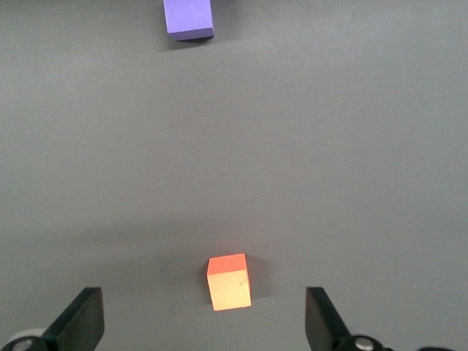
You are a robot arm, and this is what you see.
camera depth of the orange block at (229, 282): 54.3 cm
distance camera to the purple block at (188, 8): 46.3 cm
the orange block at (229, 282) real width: 6.5 cm
